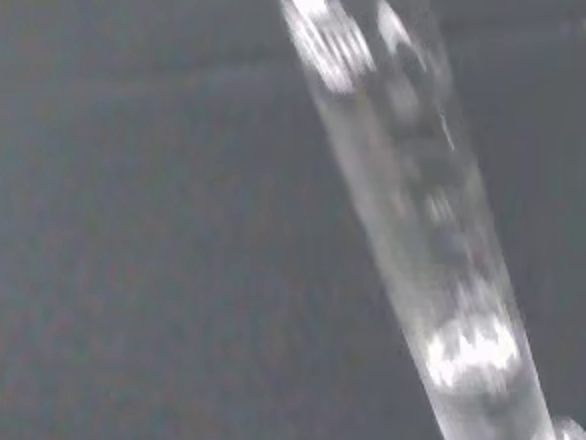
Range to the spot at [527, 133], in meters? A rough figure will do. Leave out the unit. 0.44
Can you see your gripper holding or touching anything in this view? No, no gripper is clearly visible
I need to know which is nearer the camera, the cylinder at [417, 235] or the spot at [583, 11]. cylinder at [417, 235]
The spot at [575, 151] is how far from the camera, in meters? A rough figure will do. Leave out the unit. 0.43
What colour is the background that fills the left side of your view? The background on the left is grey.
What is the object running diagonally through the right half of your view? A clear, shiny tube-like object
